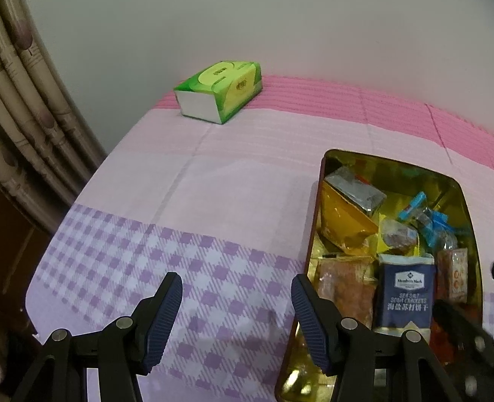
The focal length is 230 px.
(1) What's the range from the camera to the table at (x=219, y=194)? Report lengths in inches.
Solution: about 10.4 inches
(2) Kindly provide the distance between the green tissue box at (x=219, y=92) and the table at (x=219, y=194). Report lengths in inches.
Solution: about 6.3 inches
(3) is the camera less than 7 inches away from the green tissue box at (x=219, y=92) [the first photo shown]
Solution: nope
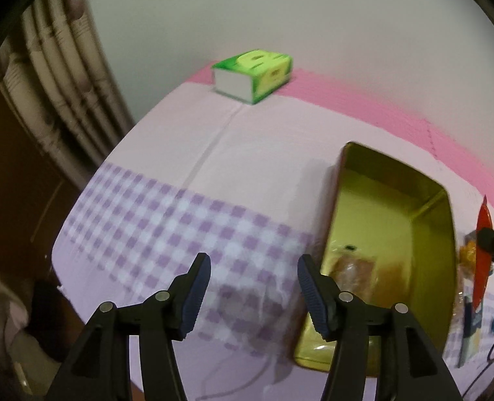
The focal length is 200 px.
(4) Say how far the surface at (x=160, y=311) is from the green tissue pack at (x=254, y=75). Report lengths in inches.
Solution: about 12.5 inches
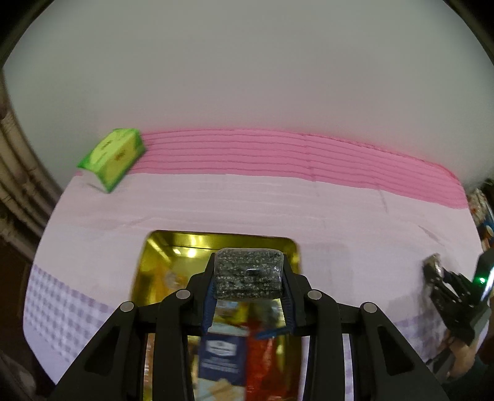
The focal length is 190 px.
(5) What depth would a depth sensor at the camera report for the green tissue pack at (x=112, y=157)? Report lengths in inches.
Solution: about 10.7 inches
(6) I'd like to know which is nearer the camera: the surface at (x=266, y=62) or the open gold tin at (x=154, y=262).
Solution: the open gold tin at (x=154, y=262)
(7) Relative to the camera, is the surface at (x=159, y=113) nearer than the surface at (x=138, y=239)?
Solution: nope
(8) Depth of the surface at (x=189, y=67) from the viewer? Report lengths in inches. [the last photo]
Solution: about 10.6 inches
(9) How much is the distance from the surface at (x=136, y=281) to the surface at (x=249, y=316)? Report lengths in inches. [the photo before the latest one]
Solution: about 4.8 inches
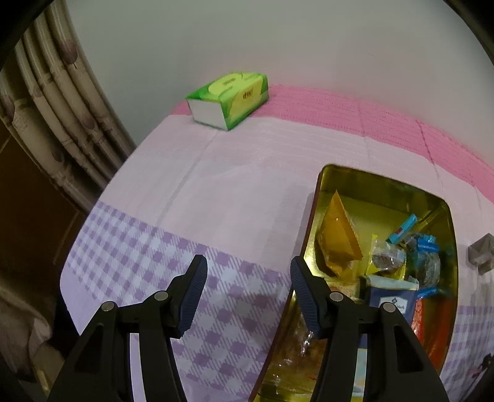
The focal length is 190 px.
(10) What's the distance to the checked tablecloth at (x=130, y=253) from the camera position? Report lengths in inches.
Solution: about 8.1 inches
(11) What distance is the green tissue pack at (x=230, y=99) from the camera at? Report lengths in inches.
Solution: about 10.2 inches
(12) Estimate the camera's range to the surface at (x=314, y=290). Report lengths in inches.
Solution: about 3.2 inches
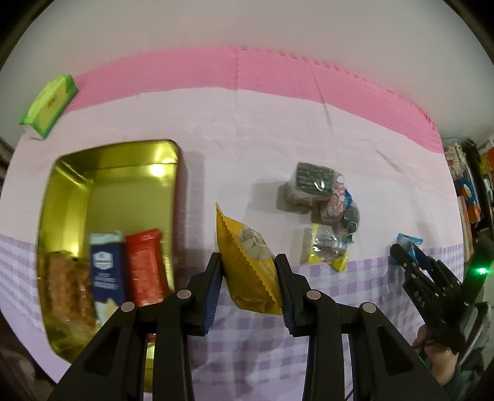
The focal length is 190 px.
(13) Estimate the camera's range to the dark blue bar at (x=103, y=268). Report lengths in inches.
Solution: about 5.2 inches
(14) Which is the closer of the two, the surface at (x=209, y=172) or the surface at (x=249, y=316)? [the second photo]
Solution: the surface at (x=249, y=316)
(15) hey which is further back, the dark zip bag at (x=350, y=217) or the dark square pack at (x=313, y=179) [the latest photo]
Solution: the dark zip bag
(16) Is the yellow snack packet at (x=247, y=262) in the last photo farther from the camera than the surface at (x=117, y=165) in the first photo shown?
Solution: nope
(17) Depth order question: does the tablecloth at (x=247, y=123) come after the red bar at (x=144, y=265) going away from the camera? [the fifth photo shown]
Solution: yep
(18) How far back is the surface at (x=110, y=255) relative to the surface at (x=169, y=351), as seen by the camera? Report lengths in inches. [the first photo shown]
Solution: about 2.6 inches
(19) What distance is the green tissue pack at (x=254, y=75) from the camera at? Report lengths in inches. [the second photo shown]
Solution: about 10.6 inches
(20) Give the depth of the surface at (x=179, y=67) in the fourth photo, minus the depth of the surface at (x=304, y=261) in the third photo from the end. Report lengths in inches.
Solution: 6.2 inches
